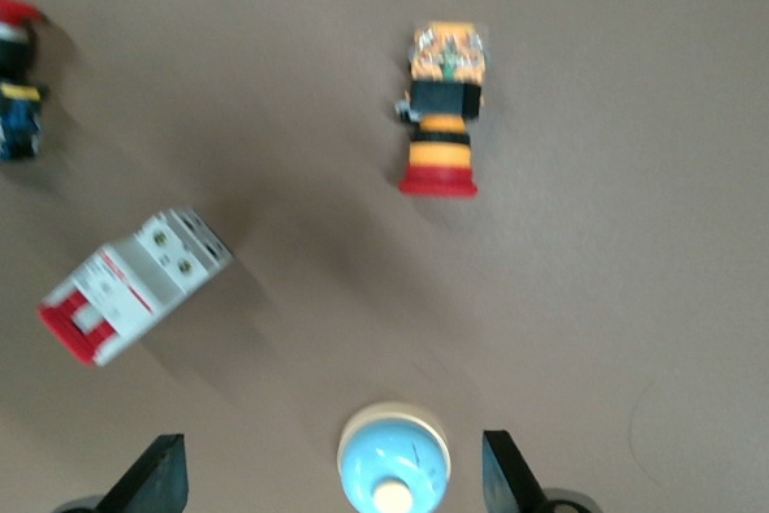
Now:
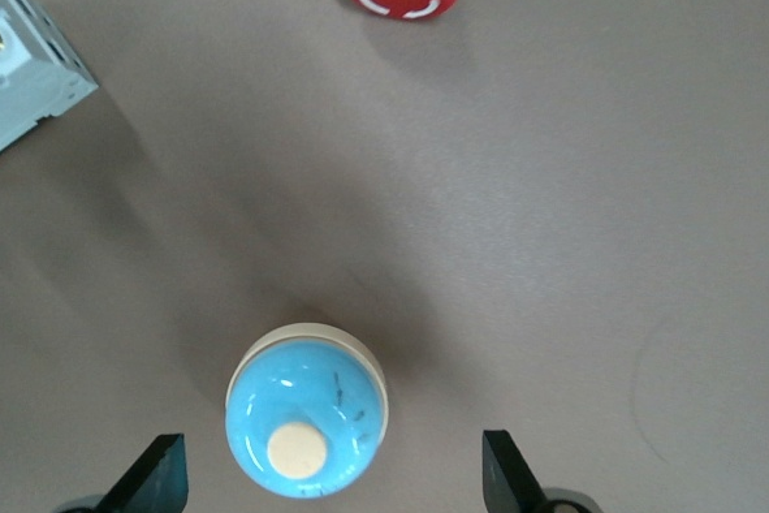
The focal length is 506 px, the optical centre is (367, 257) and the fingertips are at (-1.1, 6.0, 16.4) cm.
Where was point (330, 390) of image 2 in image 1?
[410, 457]
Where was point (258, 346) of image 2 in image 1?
[357, 422]
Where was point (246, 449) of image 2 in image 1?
[358, 497]
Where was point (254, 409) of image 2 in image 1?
[361, 471]
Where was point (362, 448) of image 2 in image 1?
[435, 492]
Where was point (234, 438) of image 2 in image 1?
[349, 489]
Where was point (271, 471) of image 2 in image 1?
[376, 511]
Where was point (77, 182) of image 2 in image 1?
[223, 321]
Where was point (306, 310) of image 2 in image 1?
[387, 393]
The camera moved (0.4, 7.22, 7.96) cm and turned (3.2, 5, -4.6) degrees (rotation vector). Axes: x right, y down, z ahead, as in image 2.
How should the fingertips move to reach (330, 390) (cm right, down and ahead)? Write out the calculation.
Match in image 1: (410, 457)
Lens distortion: small
Corrected for the turn = (410, 457) rotated by (-3.2, -5, 4.6) degrees = (349, 491)
Parallax in y = 491 - 390 = 101 px
Pixels from centre = 491 - 257 = 234 px
Depth = (focal length * move down - pixels from centre * move ahead) / parallax = (506 * 7.22 - 234 * 7.96) / 101 = (3653.32 - 1862.64) / 101 = 1790.68 / 101 = 17.7 cm
Right of the camera = (x - centre x) * depth / focal length = (330 - 367) * 17.7 / 506 = -1.3 cm
Down from the camera = (y - centre y) * depth / focal length = (390 - 257) * 17.7 / 506 = 4.7 cm
Offset = (right, down, depth) - fingertips = (-1.3, 4.7, 17.7) - (-1.1, 6.0, 16.4) = (-0.2, -1.3, 1.3) cm
Would closing now pinch that exact spot? maybe
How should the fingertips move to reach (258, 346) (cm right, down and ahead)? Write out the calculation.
Match in image 1: (357, 422)
Lens distortion: small
Corrected for the turn = (357, 422) rotated by (-3.2, -5, 4.6) degrees = (297, 452)
Parallax in y = 452 - 346 = 106 px
Pixels from centre = 452 - 257 = 195 px
Depth = (focal length * move down - pixels from centre * move ahead) / parallax = (506 * 7.22 - 195 * 7.96) / 106 = (3653.32 - 1552.2) / 106 = 2101.12 / 106 = 19.8 cm
Right of the camera = (x - centre x) * depth / focal length = (258 - 367) * 19.8 / 506 = -4.3 cm
Down from the camera = (y - centre y) * depth / focal length = (346 - 257) * 19.8 / 506 = 3.5 cm
Offset = (right, down, depth) - fingertips = (-4.3, 3.5, 19.8) - (-1.1, 6.0, 16.4) = (-3.2, -2.5, 3.4) cm
Would closing now pinch that exact spot? no
